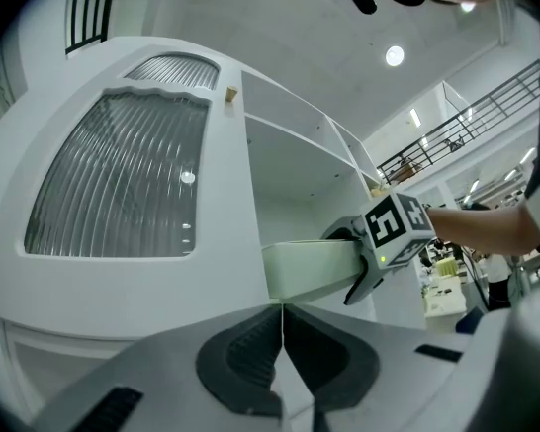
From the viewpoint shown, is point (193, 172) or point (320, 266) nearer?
point (193, 172)

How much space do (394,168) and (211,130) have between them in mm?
4989

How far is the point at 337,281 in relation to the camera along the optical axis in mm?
171

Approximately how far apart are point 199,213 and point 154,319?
0.09m

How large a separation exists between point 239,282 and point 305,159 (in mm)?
366

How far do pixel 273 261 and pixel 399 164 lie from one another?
197.15 inches

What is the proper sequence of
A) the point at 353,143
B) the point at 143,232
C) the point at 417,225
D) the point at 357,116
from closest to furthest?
the point at 143,232 < the point at 417,225 < the point at 353,143 < the point at 357,116

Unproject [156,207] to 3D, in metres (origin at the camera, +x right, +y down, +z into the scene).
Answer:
(-0.099, -0.009, 0.115)

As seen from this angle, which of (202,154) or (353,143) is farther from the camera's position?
(353,143)

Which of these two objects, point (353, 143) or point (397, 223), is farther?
point (353, 143)

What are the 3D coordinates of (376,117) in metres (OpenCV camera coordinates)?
(3.394, -3.327, 3.756)

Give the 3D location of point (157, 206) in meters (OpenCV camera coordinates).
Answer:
(-0.098, -0.010, 0.115)

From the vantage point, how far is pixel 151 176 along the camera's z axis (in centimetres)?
12.3

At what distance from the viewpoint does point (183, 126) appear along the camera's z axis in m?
0.17

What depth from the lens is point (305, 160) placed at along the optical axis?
0.39 m

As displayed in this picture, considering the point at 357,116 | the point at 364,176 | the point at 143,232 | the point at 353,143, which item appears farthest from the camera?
the point at 357,116

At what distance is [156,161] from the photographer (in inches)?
5.18

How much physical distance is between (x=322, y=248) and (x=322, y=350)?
0.432 feet

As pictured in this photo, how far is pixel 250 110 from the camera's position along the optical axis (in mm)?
518

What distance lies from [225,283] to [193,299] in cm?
2.8

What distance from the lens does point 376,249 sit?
0.529 ft

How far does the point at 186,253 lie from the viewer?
0.11 meters

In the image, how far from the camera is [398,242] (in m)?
0.13
